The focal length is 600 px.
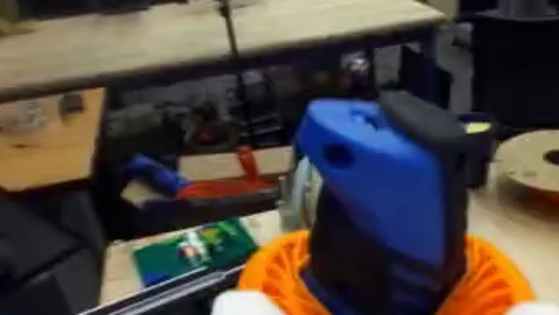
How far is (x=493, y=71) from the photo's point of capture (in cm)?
201.1

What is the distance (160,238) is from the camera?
94.3 cm

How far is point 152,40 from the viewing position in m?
2.401

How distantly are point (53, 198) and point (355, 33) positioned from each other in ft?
4.131

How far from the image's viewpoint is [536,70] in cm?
197.6

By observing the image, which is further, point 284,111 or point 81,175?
point 284,111

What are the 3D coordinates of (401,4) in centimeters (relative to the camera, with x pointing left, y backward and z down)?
(-51.5, -254.2, -64.5)

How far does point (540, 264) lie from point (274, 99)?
6.691 feet

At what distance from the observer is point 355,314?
6.61 inches

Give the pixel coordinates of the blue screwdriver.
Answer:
[375, 213]

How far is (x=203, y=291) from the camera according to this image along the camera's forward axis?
11.90 inches

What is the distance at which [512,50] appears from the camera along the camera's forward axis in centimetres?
196.7

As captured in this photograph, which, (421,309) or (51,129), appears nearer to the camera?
(421,309)

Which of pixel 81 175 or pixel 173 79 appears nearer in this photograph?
pixel 81 175

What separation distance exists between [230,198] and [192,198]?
0.224 feet

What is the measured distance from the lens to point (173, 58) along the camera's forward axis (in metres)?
2.157

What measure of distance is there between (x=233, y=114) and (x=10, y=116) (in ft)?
3.655

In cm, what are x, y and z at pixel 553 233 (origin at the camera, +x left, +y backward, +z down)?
(-39.4, -81.9, 10.8)
